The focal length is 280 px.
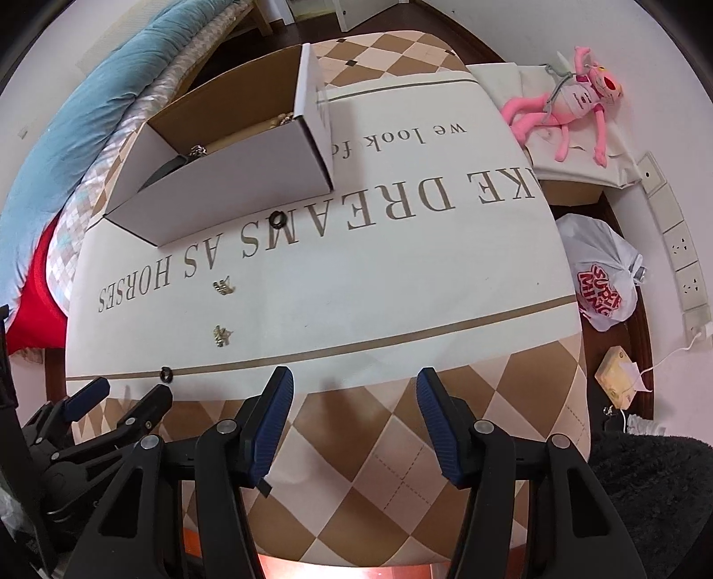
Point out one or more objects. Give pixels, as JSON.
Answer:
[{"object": "pink plush toy", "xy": [566, 111]}, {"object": "white shopping bag", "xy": [601, 271]}, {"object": "blue quilt", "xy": [67, 133]}]

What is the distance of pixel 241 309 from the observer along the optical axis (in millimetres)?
174

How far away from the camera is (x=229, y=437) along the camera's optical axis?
0.07m

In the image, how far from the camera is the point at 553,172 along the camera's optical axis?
401mm

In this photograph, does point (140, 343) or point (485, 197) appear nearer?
point (485, 197)

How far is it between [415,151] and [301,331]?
152 mm

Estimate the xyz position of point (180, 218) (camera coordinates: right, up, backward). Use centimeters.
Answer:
(-13.4, 6.5, -17.4)

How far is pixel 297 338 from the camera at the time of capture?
0.16 m

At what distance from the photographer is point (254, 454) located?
0.07 metres

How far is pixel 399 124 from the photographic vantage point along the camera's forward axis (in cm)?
18.7

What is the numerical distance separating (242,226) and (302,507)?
20.2 centimetres

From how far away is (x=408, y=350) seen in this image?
0.15 m

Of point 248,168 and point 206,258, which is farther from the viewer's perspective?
point 206,258

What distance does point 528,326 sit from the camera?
0.14 m

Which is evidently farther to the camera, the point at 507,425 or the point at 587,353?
the point at 587,353

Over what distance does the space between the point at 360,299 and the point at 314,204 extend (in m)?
0.08

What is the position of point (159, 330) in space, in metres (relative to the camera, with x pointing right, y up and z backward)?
(-0.162, -0.023, -0.186)

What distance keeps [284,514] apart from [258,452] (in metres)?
0.12
